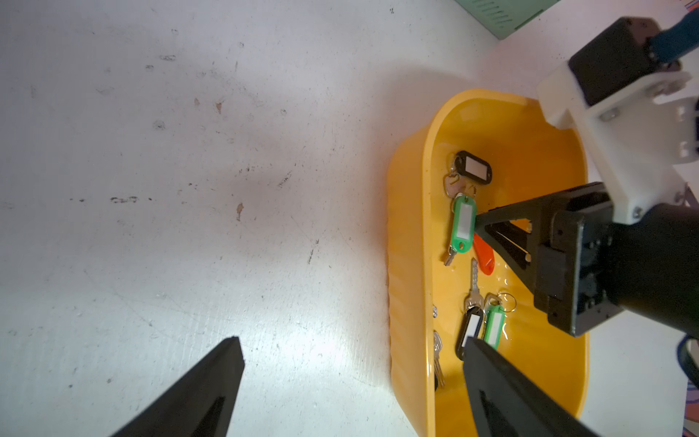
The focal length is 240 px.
**For a straight-on approach to the yellow storage box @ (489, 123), what lateral and vertical repositioning does the gripper need first? Roughly is fine.**
4 in right, 2 in up

**Is the green-tagged key @ (496, 313) positioned to the left or right of the gripper in this frame?**
right

**What is the remaining forward travel for the fingers to reach the green-tagged key @ (496, 313)? Roughly is fine.**
4 in

**Determine if the end effector, advanced 3 in along its pointing direction, would still be short of the yellow storage box. (Y/N)**
Y

